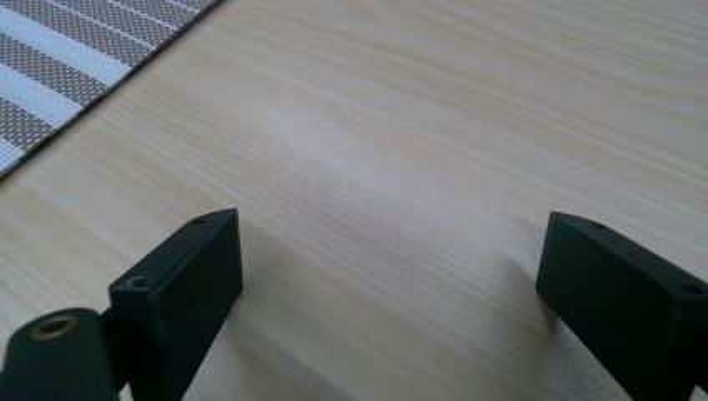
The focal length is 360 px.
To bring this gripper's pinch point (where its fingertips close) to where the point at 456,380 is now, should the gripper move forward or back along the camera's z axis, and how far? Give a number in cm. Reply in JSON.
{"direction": "back", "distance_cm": 2.2}

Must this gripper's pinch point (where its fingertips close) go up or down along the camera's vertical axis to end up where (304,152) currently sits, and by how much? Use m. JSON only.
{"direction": "up", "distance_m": 0.023}

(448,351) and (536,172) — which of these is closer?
(448,351)

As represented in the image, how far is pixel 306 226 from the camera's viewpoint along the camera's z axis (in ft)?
0.362

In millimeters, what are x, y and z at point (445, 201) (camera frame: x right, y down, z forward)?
(29, 0, 115)

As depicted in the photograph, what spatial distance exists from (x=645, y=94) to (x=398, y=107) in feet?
0.309

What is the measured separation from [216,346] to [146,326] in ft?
0.147

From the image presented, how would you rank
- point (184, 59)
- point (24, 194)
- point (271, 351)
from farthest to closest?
point (184, 59) → point (24, 194) → point (271, 351)

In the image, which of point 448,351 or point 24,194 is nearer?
point 448,351

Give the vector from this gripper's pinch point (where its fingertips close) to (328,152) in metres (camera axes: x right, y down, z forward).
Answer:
(-0.017, -0.023, 0.011)

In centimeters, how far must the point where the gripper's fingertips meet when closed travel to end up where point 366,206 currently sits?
0.7

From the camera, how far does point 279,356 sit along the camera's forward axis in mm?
93

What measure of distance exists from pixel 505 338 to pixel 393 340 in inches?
1.16

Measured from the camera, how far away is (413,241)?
10.8 cm

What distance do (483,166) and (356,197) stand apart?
0.144 ft

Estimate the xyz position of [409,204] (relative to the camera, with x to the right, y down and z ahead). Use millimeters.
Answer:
(18, 1, 114)

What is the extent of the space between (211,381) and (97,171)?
0.260 feet

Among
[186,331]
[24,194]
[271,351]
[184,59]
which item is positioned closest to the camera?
[186,331]

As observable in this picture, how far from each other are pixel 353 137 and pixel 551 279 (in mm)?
74

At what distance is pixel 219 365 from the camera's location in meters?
0.092

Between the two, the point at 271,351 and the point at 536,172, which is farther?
the point at 536,172

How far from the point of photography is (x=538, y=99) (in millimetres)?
135

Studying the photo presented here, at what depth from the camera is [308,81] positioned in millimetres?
138

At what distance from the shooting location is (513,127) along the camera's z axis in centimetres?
12.9

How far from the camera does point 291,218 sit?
0.112 m

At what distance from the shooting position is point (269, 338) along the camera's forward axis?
9.5cm

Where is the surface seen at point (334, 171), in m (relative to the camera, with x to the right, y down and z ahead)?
(-0.006, -0.009, 0.120)
